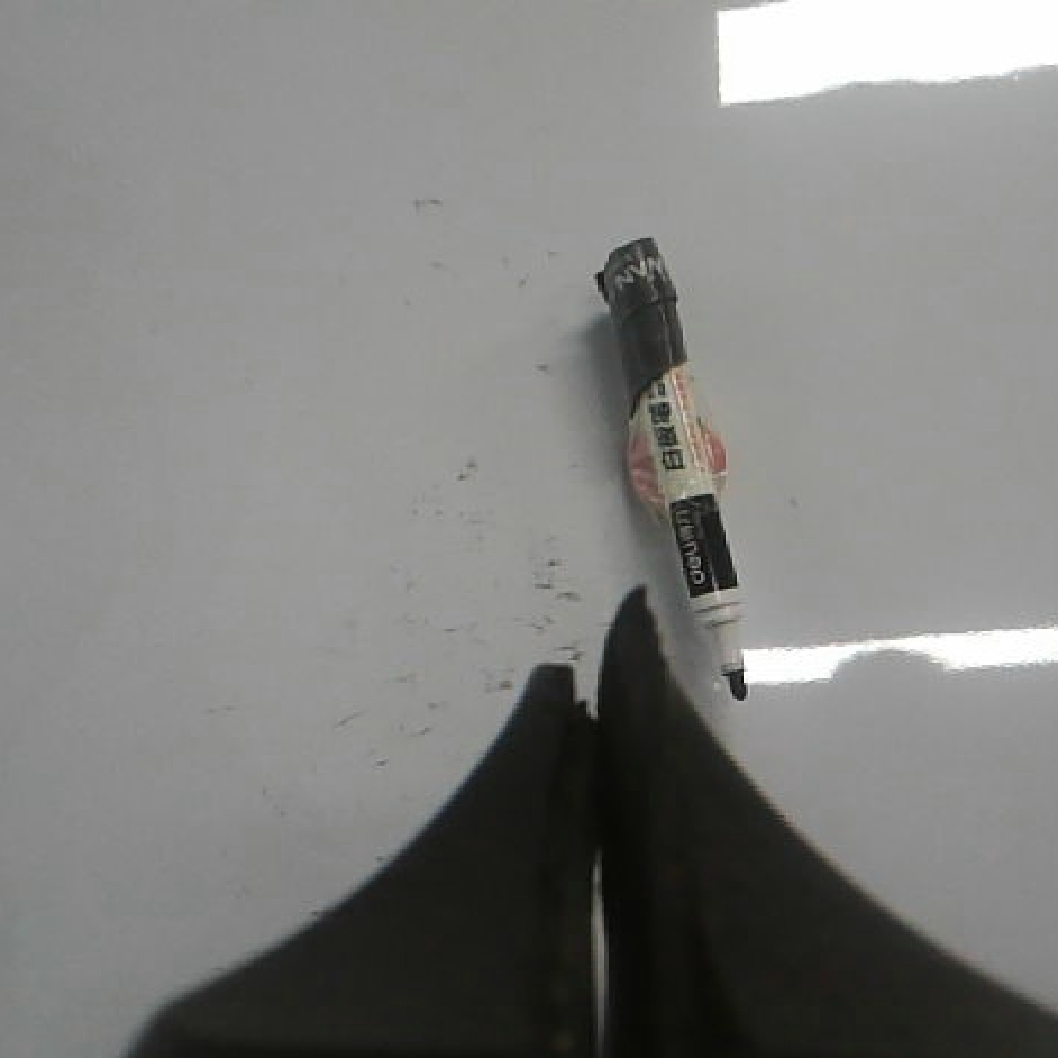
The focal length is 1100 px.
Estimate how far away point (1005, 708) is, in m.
0.33
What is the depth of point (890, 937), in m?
0.07
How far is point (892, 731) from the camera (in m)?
0.32
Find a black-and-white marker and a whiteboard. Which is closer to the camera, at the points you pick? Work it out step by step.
Black-and-white marker: pixel (672, 461), depth ≈ 31.7 cm
Whiteboard: pixel (156, 405), depth ≈ 35.4 cm
Comparison: 31.7 < 35.4
Closer to the camera: black-and-white marker
